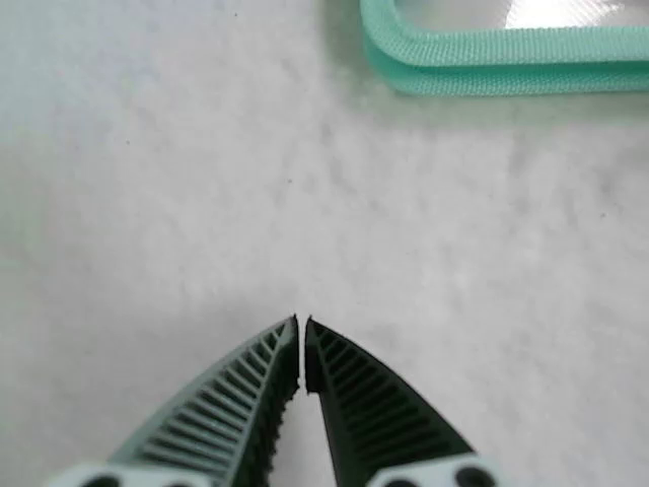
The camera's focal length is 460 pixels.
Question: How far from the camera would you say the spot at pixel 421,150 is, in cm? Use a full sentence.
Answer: Measured from the camera, the spot at pixel 421,150 is 21.8 cm away.

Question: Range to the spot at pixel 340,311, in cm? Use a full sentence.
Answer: The distance from the camera to the spot at pixel 340,311 is 21.0 cm.

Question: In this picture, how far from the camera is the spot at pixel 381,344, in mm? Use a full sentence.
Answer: In camera coordinates, the spot at pixel 381,344 has a depth of 207 mm.

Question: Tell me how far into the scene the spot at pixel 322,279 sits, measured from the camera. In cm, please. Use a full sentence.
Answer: The camera sees the spot at pixel 322,279 at a depth of 21.2 cm.

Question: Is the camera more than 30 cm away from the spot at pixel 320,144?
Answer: No.

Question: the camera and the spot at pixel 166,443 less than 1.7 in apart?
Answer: No.

